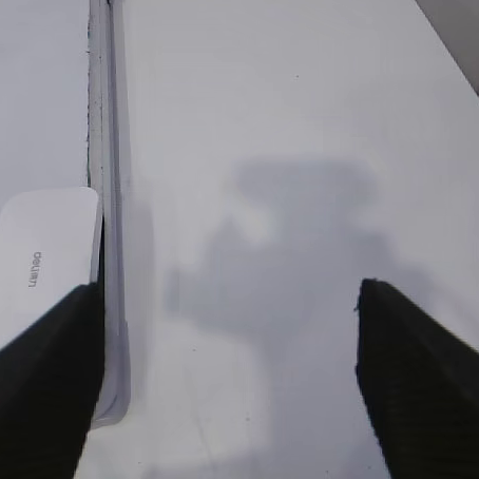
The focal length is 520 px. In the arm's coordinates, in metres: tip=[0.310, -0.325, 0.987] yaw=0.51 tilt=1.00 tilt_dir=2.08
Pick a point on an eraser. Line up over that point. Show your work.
Eraser: pixel (36, 267)
Spot straight below the gripper: (221, 446)
Error right in the picture: about -0.106 m
Error up in the picture: about 0.091 m
Picture right, in the arm's axes = (cos(yaw), sin(yaw)) = (cos(0.51), sin(0.51)) = (0.873, 0.488)
Picture up, in the arm's axes = (-sin(yaw), cos(yaw)) = (-0.488, 0.873)
Move = error right * picture right + error up * picture up = -0.106 * (0.873, 0.488) + 0.091 * (-0.488, 0.873) = (-0.137, 0.028) m
Goal = tip + move = (0.310, -0.325) + (-0.137, 0.028) = (0.173, -0.297) m
Distance to move = sqrt((-0.137)^2 + 0.028^2) = 0.140 m
Lined up to begin with (within 0.02 m)? 0.140 >= 0.02, so no
